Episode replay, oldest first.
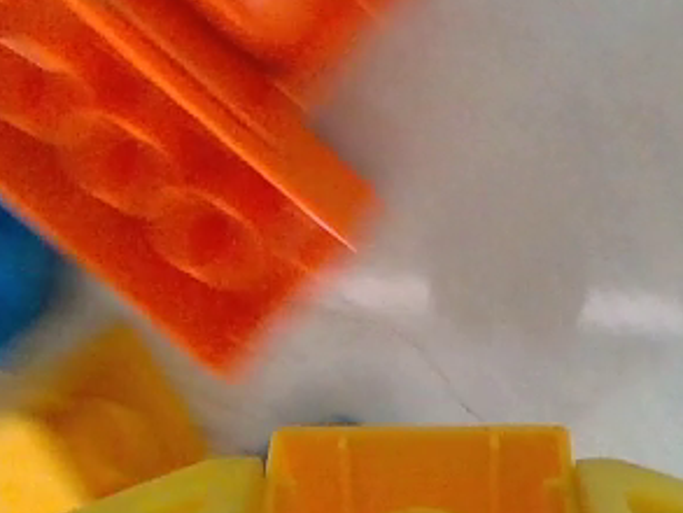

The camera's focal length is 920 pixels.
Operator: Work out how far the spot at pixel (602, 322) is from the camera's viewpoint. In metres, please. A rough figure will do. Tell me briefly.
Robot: 0.14 metres from the camera.
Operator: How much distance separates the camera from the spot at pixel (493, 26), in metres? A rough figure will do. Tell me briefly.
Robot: Roughly 0.13 metres from the viewpoint.
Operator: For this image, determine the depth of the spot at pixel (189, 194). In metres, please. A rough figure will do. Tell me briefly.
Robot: Maybe 0.13 metres.
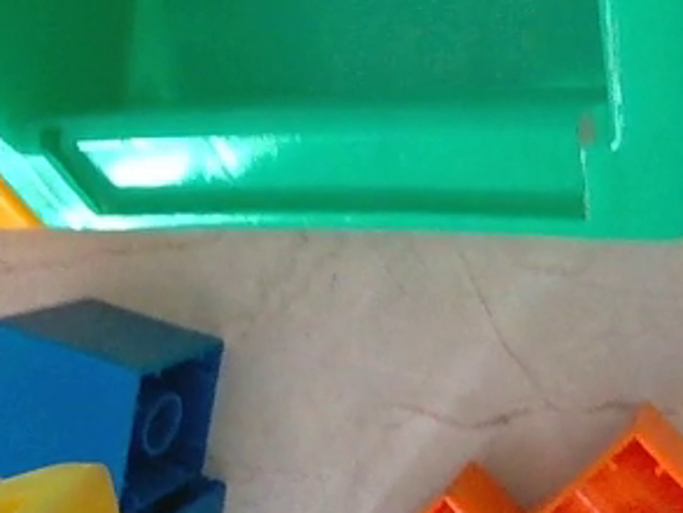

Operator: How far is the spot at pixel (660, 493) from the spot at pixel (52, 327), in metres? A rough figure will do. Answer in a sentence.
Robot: My estimate is 0.12 metres.
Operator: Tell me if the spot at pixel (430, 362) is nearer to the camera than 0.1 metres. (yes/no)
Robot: No
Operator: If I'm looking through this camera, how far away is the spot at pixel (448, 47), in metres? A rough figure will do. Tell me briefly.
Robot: 0.18 metres or so.
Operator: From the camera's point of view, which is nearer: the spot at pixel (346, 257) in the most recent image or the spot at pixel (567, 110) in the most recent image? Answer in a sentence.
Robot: The spot at pixel (567, 110) in the most recent image sits closer.
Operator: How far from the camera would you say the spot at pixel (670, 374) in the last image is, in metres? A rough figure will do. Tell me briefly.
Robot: Approximately 0.17 metres.
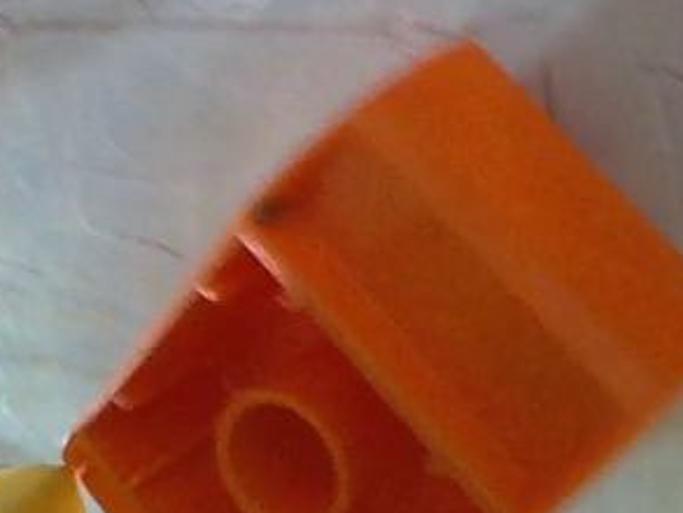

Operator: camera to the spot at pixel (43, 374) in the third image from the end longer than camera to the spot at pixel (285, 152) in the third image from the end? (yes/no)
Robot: Yes
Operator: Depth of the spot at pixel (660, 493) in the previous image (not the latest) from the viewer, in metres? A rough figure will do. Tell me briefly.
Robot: Approximately 0.16 metres.
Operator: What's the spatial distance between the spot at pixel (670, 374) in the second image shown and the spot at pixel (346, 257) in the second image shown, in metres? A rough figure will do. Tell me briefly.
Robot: About 0.07 metres, straight-line.
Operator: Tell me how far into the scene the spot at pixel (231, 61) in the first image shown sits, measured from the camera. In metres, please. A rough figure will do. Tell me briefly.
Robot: Depth: 0.13 metres.
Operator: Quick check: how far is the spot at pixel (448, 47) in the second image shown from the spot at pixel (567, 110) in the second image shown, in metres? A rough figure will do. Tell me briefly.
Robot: Roughly 0.05 metres in a straight line.
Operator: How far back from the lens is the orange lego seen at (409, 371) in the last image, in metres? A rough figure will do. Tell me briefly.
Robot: About 0.07 metres.
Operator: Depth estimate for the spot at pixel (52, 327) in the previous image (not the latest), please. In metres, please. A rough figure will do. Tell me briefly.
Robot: Estimated at 0.20 metres.
